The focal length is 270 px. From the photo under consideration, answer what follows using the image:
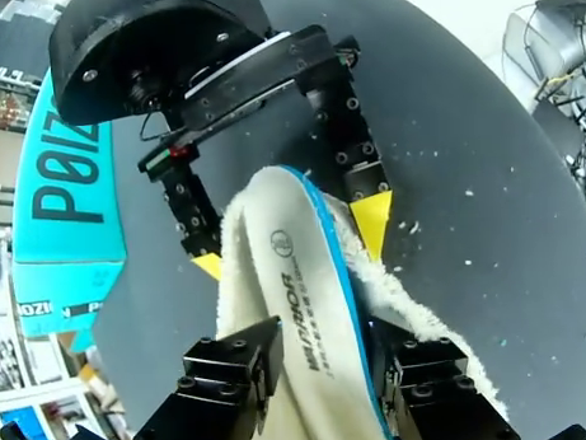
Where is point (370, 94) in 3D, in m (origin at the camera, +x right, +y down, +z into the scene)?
(0.047, -0.080, 0.152)

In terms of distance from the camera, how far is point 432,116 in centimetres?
13.3

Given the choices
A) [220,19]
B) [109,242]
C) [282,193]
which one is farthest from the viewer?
[109,242]

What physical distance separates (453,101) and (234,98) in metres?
0.12

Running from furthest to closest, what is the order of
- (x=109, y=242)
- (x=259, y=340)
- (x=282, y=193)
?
(x=109, y=242) → (x=282, y=193) → (x=259, y=340)

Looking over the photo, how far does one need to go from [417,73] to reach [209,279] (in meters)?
0.21

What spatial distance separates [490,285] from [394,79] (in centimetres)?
13.6

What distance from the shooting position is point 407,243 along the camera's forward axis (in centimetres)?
13.7

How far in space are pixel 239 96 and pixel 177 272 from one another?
0.18m

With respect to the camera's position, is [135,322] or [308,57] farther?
[135,322]

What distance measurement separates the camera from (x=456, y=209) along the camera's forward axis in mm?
124

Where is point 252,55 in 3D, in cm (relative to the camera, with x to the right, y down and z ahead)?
(-1.9, -6.8, 9.5)

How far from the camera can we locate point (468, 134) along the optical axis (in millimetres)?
122

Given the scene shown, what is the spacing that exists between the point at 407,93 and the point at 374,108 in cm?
2.3

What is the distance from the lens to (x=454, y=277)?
0.12 meters

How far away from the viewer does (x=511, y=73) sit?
0.56 m

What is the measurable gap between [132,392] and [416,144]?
18.86 inches

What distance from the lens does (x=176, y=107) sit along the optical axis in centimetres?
11.5

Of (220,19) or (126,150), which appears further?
(126,150)

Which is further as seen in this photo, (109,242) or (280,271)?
(109,242)

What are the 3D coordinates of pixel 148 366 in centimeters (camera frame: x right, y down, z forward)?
(-18.9, 17.8, 26.4)

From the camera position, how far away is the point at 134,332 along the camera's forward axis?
278 millimetres

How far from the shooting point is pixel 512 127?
0.11 m
